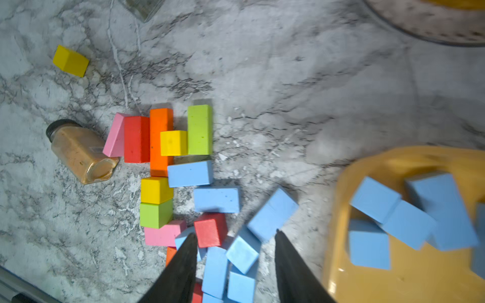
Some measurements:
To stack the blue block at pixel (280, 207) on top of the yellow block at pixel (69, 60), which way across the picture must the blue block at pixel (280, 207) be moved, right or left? left
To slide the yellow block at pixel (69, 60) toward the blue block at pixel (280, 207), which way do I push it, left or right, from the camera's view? right
